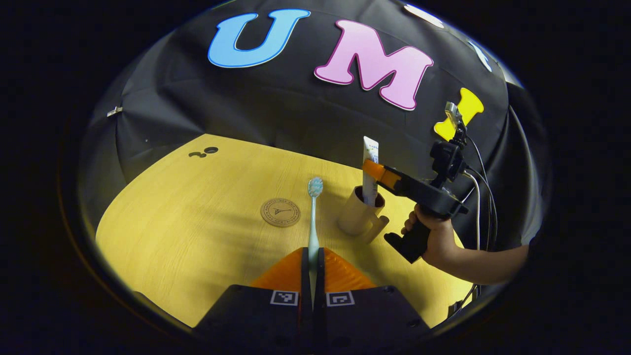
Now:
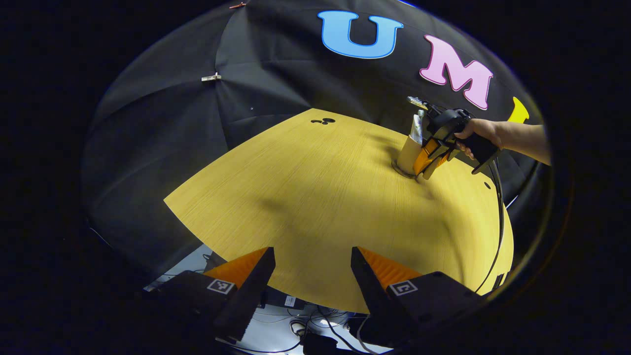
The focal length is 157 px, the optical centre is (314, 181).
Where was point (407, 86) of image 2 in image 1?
[299, 93]
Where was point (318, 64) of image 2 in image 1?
[204, 83]
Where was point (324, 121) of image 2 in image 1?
[204, 152]
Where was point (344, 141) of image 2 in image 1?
[210, 180]
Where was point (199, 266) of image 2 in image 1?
out of view
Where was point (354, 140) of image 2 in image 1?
[223, 175]
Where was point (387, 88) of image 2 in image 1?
[276, 100]
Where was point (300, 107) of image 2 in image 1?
[192, 134]
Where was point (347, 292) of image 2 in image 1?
out of view
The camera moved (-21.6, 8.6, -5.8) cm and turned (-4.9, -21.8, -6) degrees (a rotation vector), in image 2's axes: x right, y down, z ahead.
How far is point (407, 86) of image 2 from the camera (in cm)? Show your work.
Same point in image 1: (299, 93)
Lens distortion: too large to triangulate
Depth by eye ≈ 42.9 cm
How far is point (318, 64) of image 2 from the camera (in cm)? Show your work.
Same point in image 1: (204, 83)
Lens distortion: too large to triangulate
Depth by eye ≈ 48.6 cm
